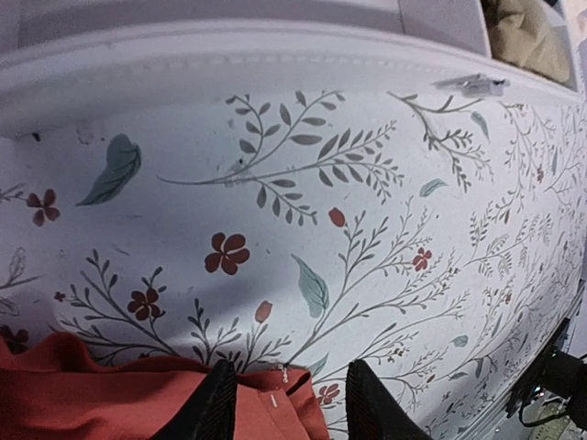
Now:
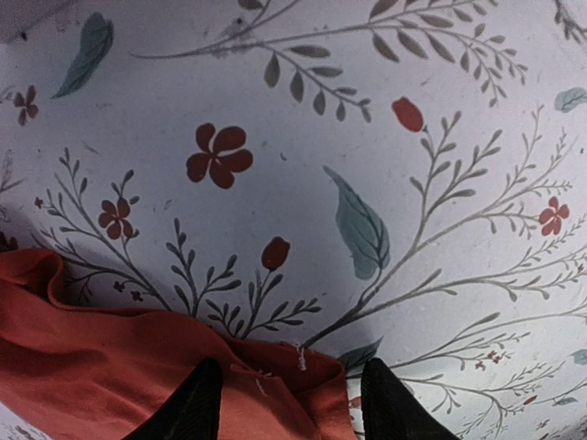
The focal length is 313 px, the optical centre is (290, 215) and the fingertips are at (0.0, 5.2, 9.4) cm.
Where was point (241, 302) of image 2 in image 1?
[241, 347]
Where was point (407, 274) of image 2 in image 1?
[339, 310]
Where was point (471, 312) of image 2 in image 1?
[379, 325]
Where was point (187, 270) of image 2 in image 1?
[203, 333]
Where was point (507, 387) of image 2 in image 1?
[412, 371]
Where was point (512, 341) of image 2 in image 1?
[408, 339]
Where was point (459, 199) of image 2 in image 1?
[365, 261]
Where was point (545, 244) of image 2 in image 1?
[418, 276]
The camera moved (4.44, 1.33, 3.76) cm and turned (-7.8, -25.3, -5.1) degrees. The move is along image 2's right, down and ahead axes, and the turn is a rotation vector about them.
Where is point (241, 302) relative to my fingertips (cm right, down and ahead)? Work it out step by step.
Match in image 1: (241, 347)
Lens distortion: small
With the camera's turn undone = (241, 347) rotated by (7.8, 25.3, 5.1) degrees = (371, 302)
Parallax in x = 371 - 241 = 130 px
Pixels from centre = 371 - 290 = 81 px
Depth = (focal length * move right - pixels from centre * move ahead) / parallax = (313 * 4.44 - 81 * 3.76) / 130 = (1389.72 - 304.56) / 130 = 1085.16 / 130 = 8.3 cm
Right of the camera = (x - centre x) * depth / focal length = (241 - 290) * 8.3 / 313 = -1.3 cm
Down from the camera = (y - centre y) * depth / focal length = (302 - 215) * 8.3 / 313 = 2.3 cm
From the fingertips = (right, down, depth) - fingertips = (-1.3, 2.3, 8.3) - (0.0, 5.2, 9.4) = (-1.3, -2.9, -1.1) cm
Between the fingers? no
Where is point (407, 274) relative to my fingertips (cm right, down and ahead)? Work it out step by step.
Match in image 1: (339, 310)
Lens distortion: small
With the camera's turn undone = (339, 310) rotated by (7.8, 25.3, 5.1) degrees = (489, 289)
Parallax in x = 489 - 407 = 82 px
Pixels from centre = 489 - 290 = 199 px
Depth = (focal length * move right - pixels from centre * move ahead) / parallax = (313 * 4.44 - 199 * 3.76) / 82 = (1389.72 - 748.24) / 82 = 641.48 / 82 = 7.8 cm
Right of the camera ≈ 3.1 cm
Down from the camera ≈ 1.6 cm
From the fingertips = (right, down, depth) - fingertips = (3.1, 1.6, 7.8) - (0.0, 5.2, 9.4) = (3.1, -3.6, -1.6) cm
Between the fingers? no
